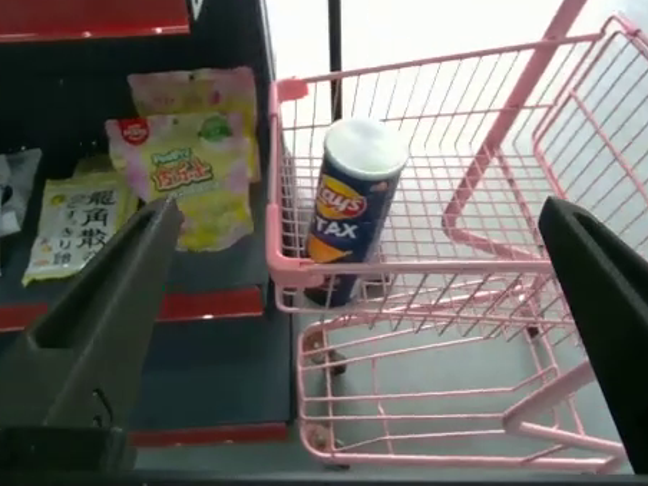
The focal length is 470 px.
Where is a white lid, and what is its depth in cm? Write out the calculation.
Pixel: (366, 148)
Opposite edges: (328, 130), (401, 166)
Size in pixels = √((401 − 328)² + (166 − 130)²) = 81 px
Real size ≈ 6.5 cm
Depth = focal length × real size / size in pixels = 470 × 6.5 / 81 = 37.7 cm
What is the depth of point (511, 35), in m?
2.195
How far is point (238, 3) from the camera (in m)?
0.645
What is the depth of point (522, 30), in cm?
221.3
